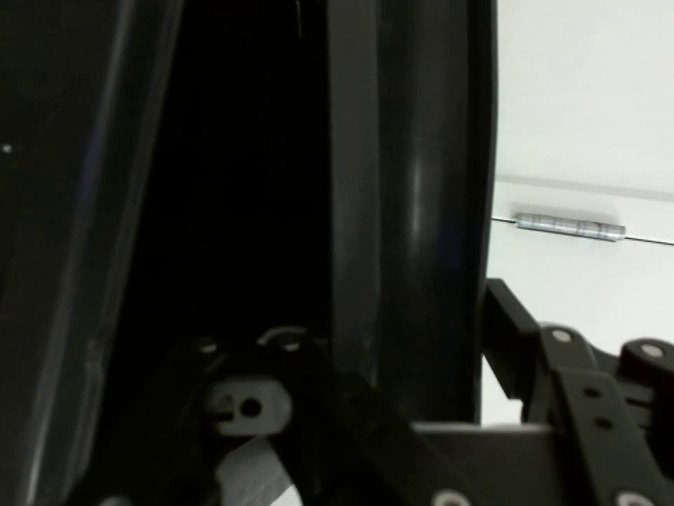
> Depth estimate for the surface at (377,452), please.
Its depth is about 8.1 cm.
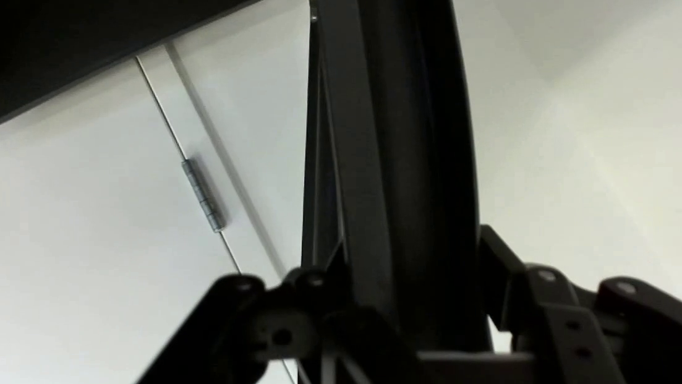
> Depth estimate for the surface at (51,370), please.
Its depth is about 69.1 cm.
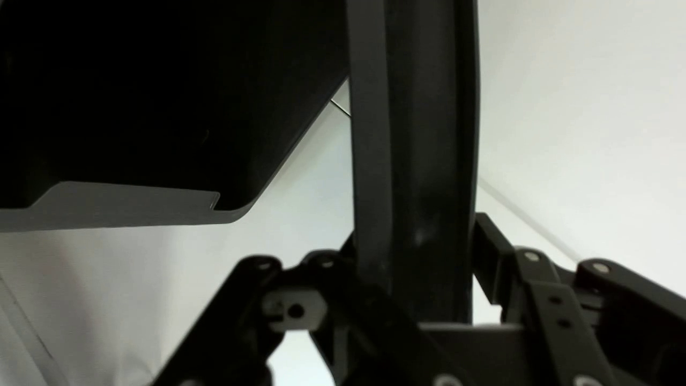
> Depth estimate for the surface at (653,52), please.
Its depth is about 59.7 cm.
